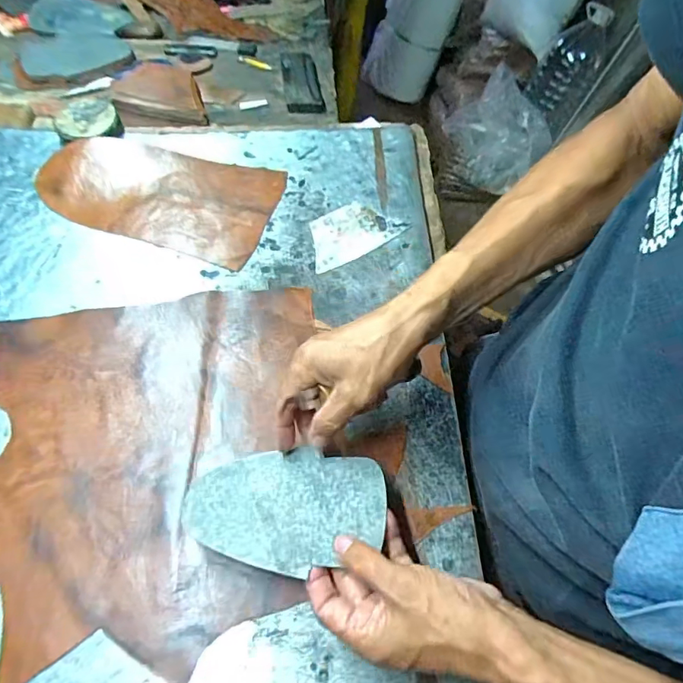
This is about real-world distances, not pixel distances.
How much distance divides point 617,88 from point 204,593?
191.9 cm

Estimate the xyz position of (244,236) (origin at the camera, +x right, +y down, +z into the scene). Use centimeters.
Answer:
(-11.2, -12.1, 55.5)

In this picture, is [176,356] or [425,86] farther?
[425,86]

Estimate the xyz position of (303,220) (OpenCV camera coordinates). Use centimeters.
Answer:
(-4.5, -14.4, 57.5)

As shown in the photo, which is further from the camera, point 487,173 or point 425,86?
point 425,86

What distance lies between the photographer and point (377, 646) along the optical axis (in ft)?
0.949

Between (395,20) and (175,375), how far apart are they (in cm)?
207.0

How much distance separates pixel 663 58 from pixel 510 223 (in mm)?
126

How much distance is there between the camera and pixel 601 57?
158.4 centimetres

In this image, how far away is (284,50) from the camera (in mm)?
803

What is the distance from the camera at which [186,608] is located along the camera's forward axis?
0.359m

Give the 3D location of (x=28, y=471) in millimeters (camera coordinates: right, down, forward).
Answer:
(-259, 107, 398)

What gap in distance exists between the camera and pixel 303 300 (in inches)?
20.08

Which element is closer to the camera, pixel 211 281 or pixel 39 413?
pixel 39 413

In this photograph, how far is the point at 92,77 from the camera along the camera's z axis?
71.8 centimetres

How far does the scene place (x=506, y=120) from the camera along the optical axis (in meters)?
1.709

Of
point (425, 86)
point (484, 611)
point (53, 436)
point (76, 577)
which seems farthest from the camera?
point (425, 86)

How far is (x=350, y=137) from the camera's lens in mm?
639

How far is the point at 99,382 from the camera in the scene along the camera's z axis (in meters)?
0.447

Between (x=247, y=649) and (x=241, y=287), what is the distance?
0.329 m

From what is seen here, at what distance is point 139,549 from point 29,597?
80mm

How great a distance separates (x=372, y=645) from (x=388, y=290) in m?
0.333

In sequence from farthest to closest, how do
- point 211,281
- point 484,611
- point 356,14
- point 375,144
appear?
point 356,14 > point 375,144 > point 211,281 > point 484,611
